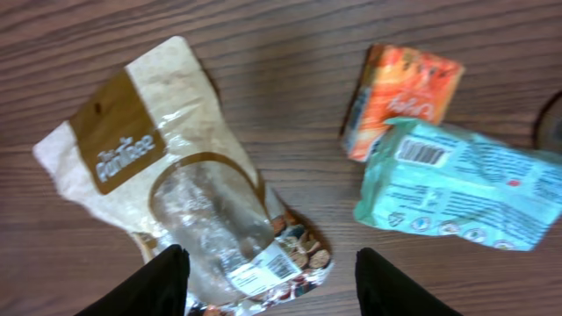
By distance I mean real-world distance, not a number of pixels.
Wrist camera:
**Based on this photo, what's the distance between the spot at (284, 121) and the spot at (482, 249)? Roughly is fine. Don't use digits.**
Twenty-one centimetres.

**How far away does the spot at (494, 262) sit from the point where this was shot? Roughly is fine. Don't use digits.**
Twenty-six centimetres.

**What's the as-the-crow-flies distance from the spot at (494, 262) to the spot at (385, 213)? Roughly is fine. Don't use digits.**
Fifteen centimetres.

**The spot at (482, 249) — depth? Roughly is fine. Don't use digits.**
Twenty-five centimetres.

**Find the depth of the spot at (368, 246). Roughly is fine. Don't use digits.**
Twenty-five centimetres.

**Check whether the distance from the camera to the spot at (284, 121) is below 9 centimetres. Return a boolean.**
False

